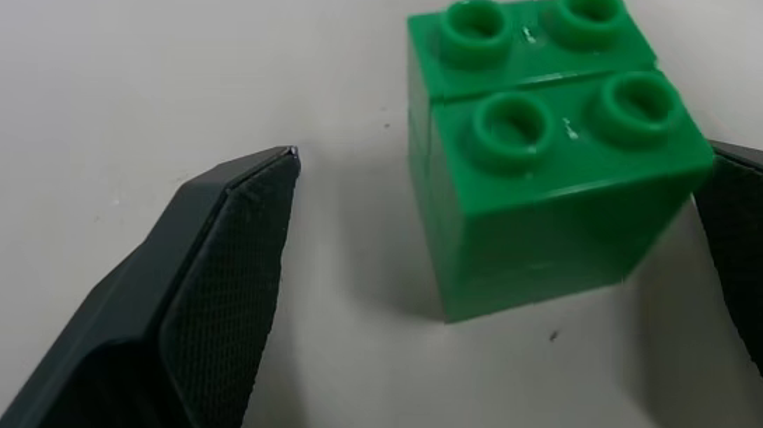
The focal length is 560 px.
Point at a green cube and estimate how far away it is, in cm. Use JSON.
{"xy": [557, 150], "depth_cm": 6.8}
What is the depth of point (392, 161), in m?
0.107
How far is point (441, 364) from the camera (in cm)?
8.5
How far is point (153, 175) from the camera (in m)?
0.103
